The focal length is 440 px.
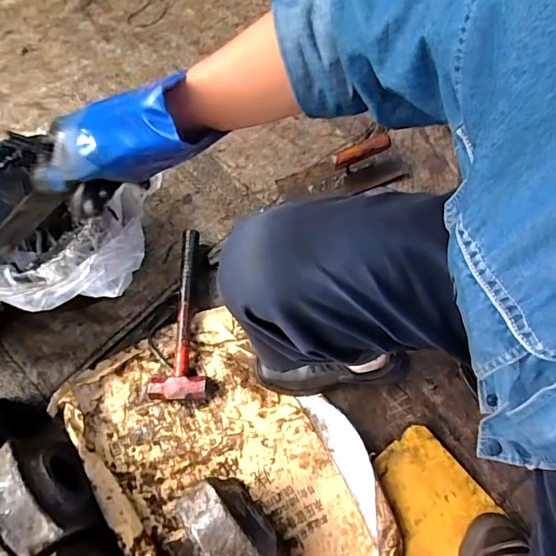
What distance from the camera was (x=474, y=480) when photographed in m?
0.70

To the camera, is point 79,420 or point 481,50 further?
point 79,420

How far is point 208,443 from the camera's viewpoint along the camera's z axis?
743mm

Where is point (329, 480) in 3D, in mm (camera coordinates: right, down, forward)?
(86, 338, 701)

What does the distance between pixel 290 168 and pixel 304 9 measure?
1.933ft

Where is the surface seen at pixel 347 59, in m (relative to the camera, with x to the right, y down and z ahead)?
(0.054, -0.168, 0.358)

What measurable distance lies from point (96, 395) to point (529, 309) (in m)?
0.73

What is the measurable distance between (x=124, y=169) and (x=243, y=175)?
20.01 inches

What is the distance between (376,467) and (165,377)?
40.4cm

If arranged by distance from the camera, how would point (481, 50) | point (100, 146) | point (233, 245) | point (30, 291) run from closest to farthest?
point (481, 50) < point (233, 245) < point (100, 146) < point (30, 291)

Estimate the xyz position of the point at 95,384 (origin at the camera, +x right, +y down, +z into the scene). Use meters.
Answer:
(-0.329, 0.196, 0.781)

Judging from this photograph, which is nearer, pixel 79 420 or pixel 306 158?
pixel 79 420

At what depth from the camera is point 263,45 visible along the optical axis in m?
0.40

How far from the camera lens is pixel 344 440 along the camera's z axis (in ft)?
2.39

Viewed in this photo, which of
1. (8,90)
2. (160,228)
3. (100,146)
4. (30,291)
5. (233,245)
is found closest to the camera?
(233,245)

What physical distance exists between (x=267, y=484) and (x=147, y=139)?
576 mm

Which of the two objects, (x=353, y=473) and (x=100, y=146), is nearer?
(x=100, y=146)

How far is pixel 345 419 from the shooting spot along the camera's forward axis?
0.74 metres

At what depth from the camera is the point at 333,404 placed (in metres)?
0.76

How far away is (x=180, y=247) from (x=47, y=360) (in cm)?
32.9

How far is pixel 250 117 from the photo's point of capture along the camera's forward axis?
17.19 inches

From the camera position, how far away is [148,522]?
0.70m

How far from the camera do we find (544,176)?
23.9 cm
